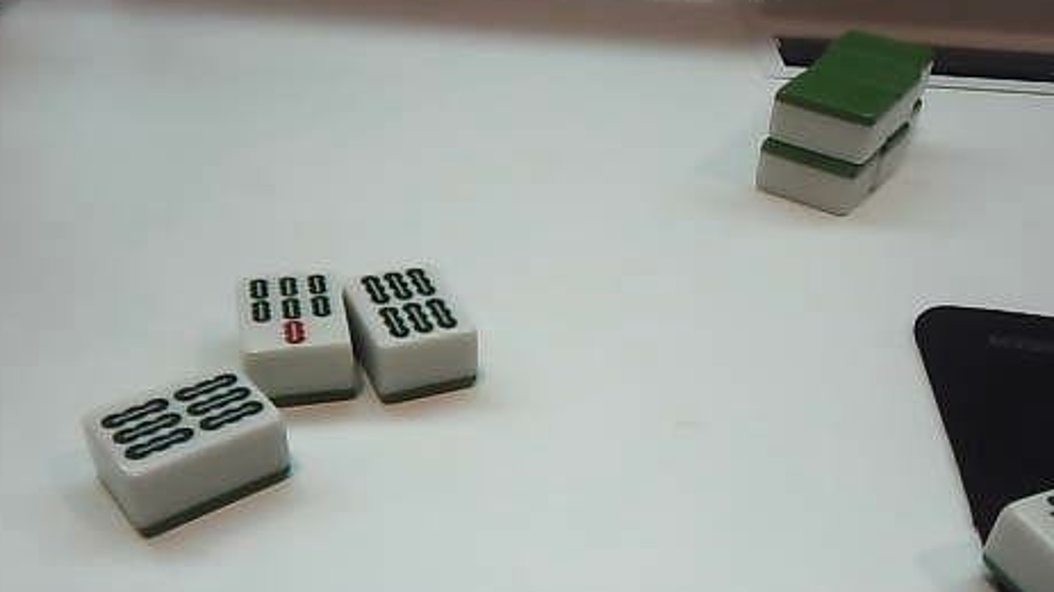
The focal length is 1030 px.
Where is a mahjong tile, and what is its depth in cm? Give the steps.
Location: (192, 447)
Edges: (101, 482), (276, 412)
Apparent size = sqrt((276 - 101)**2 + (482 - 412)**2) = 188 px
True size ~ 5.0 cm
Depth = focal length * true size / apparent size = 1030 * 5.0 / 188 = 27.4 cm
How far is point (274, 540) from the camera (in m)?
0.286
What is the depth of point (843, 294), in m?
0.405
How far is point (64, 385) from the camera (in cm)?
33.7
